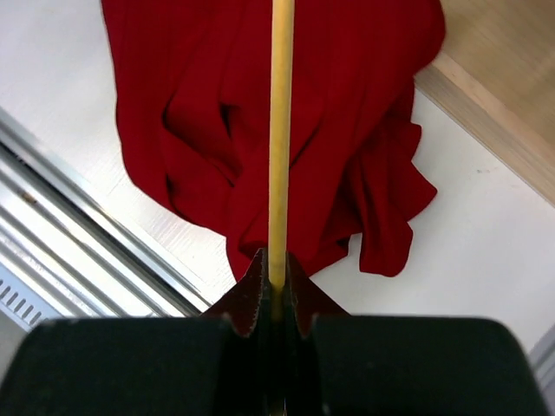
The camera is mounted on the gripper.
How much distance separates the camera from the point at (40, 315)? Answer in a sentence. Relative to the camera, the point at (40, 315) sits at a depth of 374 mm.
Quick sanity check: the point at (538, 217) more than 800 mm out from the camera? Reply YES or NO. NO
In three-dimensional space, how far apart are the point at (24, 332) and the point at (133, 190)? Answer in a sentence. The Euclidean distance from the point at (24, 332) to the point at (133, 190) measures 202 mm.
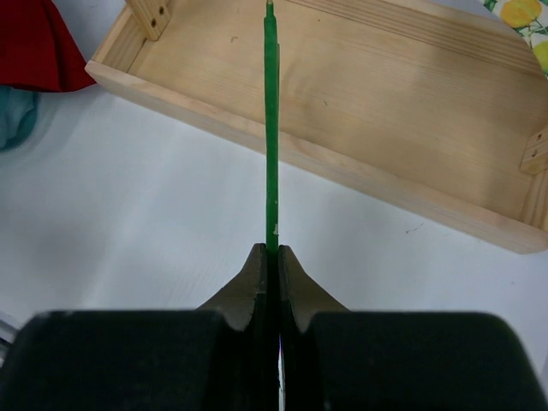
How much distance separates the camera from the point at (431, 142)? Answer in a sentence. Relative to the camera, the point at (431, 142) sits at a depth of 407 mm.
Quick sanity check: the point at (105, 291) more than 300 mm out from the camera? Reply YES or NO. YES
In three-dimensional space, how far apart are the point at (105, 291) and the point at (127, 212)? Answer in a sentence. The Euclidean distance from the point at (105, 291) to the point at (127, 212) measures 99 mm.
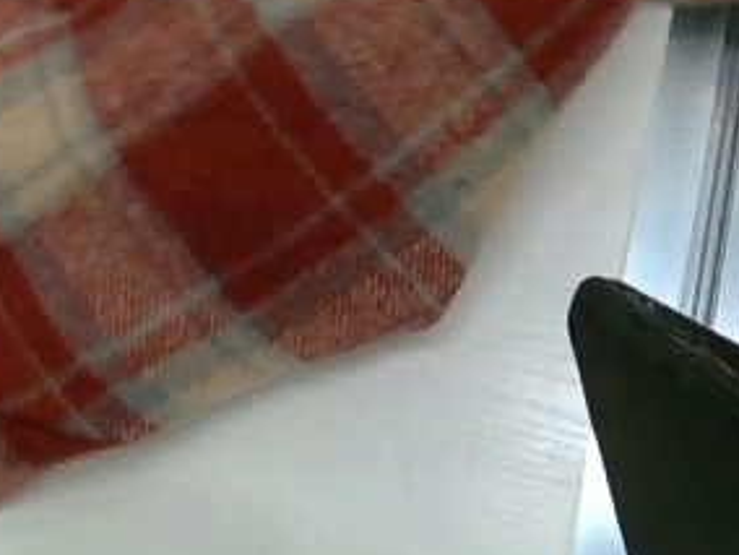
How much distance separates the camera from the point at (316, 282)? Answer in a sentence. Relative to the camera, the point at (316, 282) sits at a depth of 255 mm.
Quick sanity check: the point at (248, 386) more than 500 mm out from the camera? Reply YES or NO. NO
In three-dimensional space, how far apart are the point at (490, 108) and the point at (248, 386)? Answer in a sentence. The Euclidean distance from the point at (490, 108) to the point at (248, 386) measures 100 mm.
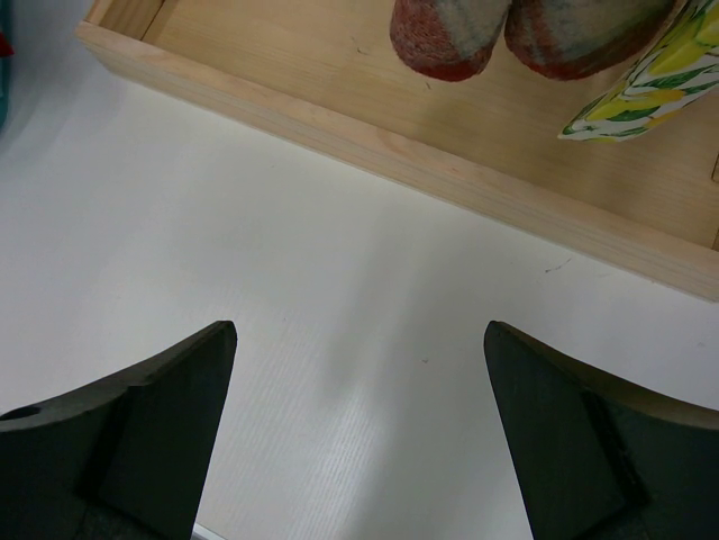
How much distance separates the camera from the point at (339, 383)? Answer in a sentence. Relative to the camera, the point at (339, 383) sits at a depth of 347 mm.
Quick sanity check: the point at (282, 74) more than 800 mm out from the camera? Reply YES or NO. NO
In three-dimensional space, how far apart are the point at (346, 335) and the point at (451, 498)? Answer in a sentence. The Euclidean distance from the point at (346, 335) to the point at (451, 498) measures 145 mm.
